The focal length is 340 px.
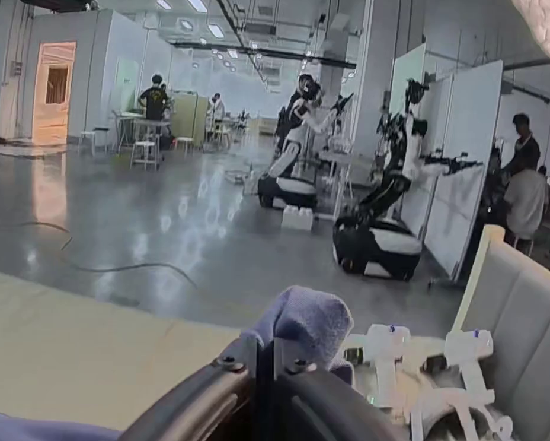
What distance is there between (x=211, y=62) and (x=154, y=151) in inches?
100.91

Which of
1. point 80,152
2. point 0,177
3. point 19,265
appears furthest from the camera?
point 80,152

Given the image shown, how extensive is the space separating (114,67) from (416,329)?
6913 millimetres

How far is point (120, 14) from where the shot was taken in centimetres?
558.6

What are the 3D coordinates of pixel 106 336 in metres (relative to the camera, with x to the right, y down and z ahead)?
(-0.444, 0.314, 0.793)

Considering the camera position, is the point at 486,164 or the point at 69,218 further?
the point at 69,218

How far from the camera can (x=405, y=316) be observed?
6.656 ft

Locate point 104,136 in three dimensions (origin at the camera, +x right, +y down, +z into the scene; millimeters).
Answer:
(-3328, -1594, 5856)

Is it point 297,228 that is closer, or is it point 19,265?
point 19,265

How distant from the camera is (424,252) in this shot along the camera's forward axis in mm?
3157

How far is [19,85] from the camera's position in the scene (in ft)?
18.188

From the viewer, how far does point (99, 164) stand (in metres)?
4.930

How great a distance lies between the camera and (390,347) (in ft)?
2.336

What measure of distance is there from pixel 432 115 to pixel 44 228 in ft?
12.920

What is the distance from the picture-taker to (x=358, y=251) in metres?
2.456

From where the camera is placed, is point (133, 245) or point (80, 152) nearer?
point (133, 245)

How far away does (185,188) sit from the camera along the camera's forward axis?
4340 mm

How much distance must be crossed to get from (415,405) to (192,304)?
4.756ft

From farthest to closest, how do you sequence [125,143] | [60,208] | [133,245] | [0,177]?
[125,143], [0,177], [60,208], [133,245]

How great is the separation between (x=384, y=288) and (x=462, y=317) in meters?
1.470

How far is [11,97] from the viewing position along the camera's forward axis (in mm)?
5398

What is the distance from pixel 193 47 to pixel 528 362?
24.006 feet

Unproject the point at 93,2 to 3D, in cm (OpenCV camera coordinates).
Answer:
(-388.2, -458.6, 547.2)
